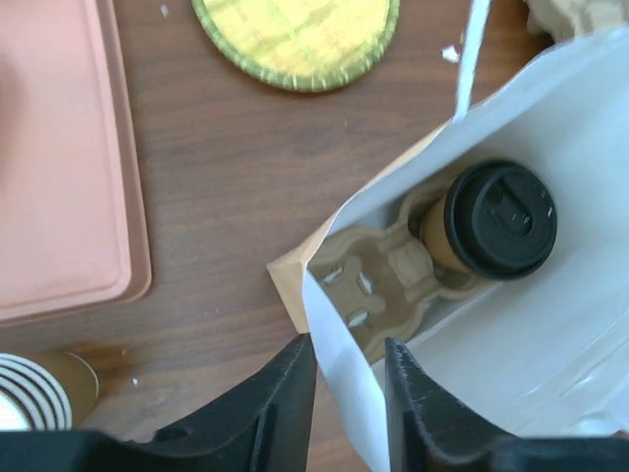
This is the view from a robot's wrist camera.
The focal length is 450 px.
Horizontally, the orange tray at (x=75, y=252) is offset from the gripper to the left.
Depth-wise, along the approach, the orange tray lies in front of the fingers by 16 centimeters.
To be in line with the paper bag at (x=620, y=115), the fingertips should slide 15 centimeters to the right.
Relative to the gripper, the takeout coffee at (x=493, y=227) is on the right.
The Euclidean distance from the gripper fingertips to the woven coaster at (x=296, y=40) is 33 centimeters.
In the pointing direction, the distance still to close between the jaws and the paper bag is 15 centimeters.
